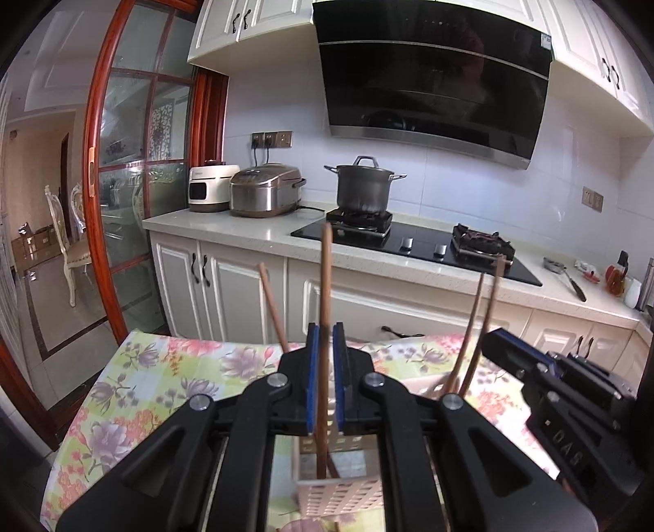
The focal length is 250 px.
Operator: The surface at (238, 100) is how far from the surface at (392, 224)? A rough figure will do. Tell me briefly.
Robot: About 1158 mm apart.
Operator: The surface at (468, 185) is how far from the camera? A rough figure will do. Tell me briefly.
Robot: About 971 mm from the camera.
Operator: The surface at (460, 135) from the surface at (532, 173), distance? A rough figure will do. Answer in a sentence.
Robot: The distance is about 434 mm.
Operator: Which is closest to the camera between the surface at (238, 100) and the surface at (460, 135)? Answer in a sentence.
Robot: I'd say the surface at (460, 135).
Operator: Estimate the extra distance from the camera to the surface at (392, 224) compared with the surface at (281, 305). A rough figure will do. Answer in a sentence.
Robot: Depth difference is 186 mm.
